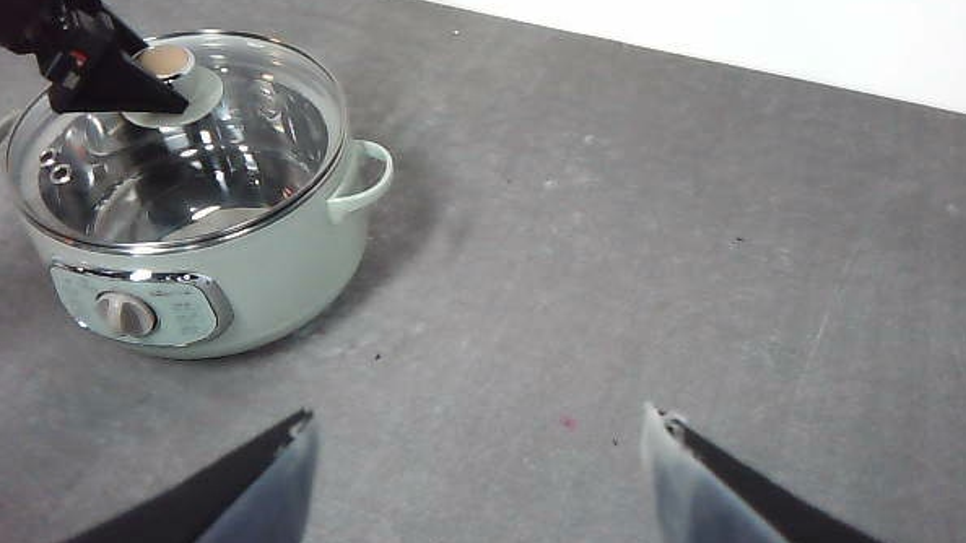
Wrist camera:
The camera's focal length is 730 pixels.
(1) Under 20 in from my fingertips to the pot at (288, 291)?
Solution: yes
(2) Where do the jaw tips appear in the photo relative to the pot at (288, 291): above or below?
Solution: below
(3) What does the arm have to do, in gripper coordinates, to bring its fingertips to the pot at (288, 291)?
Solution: left: 5.8 in, down: 4.8 in and forward: 14.7 in
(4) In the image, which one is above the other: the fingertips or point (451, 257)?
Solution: point (451, 257)
